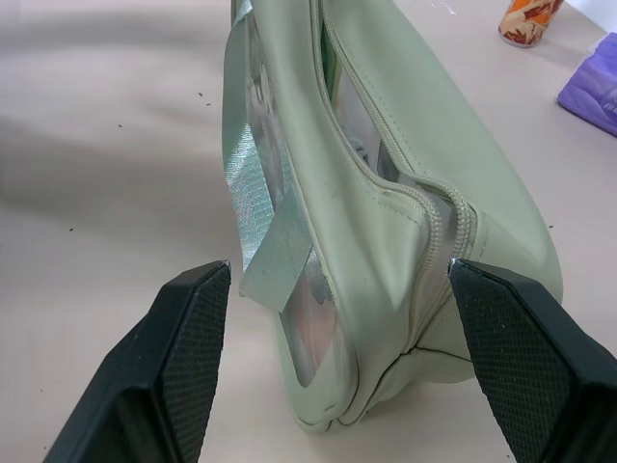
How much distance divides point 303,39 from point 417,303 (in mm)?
108

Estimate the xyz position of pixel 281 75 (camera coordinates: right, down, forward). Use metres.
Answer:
(-0.008, -0.058, 0.140)

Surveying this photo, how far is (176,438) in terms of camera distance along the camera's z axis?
6.3 cm

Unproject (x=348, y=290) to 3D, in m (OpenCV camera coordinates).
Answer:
(0.012, 0.016, 0.105)

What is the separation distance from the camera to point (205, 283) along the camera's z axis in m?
0.08

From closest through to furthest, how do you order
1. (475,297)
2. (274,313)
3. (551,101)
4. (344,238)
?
(475,297) < (344,238) < (274,313) < (551,101)

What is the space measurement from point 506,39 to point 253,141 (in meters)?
0.47

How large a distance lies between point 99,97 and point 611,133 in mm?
536

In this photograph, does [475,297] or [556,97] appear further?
[556,97]

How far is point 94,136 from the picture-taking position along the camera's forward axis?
316 millimetres

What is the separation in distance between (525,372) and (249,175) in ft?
0.62

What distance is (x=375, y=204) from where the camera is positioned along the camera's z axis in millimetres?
118

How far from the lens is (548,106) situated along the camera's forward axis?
1.439 ft

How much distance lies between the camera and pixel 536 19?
1.574 ft

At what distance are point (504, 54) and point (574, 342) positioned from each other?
1.795 feet

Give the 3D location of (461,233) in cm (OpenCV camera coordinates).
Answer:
(4.6, 0.1, 11.0)

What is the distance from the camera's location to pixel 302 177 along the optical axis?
0.12m

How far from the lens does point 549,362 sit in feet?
0.21

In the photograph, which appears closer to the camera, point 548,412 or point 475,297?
point 548,412

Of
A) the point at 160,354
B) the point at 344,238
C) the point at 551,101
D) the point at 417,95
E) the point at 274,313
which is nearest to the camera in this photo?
the point at 160,354

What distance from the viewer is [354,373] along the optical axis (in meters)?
0.11

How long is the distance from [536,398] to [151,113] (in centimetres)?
35.2

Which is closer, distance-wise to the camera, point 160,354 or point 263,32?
point 160,354
